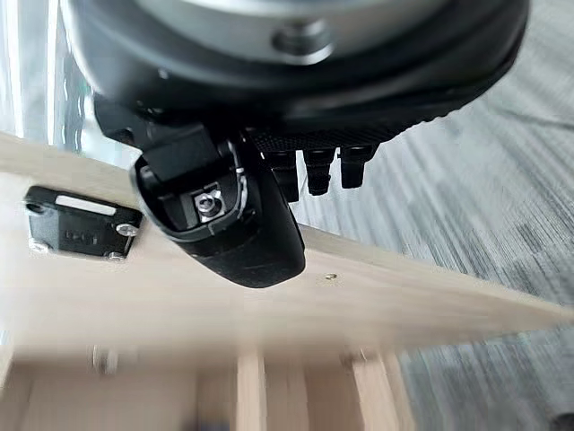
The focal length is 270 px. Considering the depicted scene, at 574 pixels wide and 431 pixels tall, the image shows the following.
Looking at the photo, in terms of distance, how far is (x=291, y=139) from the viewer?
6.8cm

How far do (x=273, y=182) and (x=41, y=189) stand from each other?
0.061m

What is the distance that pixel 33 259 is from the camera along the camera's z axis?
10.0cm

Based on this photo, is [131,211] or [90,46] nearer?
[90,46]

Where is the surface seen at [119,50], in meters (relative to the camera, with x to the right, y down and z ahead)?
(-0.028, -0.029, 0.044)

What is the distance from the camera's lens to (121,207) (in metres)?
0.076

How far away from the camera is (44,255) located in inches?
3.90

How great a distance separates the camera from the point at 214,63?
47 millimetres

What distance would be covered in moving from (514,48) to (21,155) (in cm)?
11.8

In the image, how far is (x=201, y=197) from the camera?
0.059m

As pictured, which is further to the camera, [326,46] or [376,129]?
[376,129]

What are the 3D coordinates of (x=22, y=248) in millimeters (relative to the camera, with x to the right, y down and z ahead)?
(-93, 8, 94)

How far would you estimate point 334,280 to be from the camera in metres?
0.142

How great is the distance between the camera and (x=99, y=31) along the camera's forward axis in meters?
0.041

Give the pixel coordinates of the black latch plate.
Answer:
(80,229)

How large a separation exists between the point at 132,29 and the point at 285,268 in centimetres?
5.7

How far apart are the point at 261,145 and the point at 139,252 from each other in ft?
0.205
